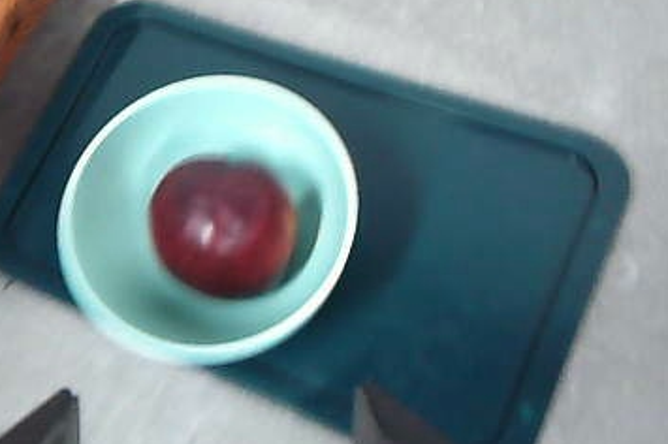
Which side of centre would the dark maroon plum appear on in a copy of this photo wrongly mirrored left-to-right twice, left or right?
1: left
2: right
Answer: 1: left
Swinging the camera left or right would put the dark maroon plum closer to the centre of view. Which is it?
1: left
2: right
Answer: 1: left
